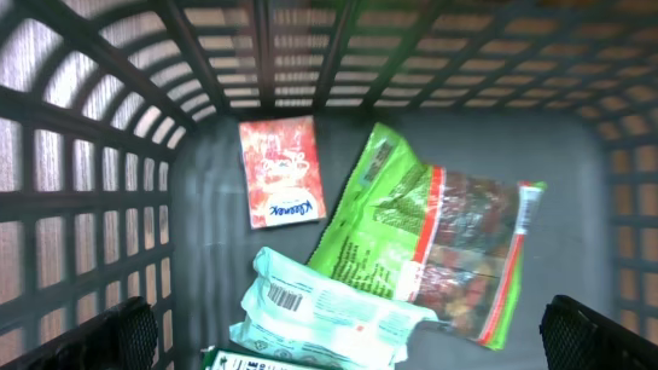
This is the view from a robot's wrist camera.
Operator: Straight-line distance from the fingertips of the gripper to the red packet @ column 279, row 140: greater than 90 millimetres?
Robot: Yes.
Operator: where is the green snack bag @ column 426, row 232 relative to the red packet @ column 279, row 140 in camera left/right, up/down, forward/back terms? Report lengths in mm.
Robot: right: 105, down: 66 and forward: 28
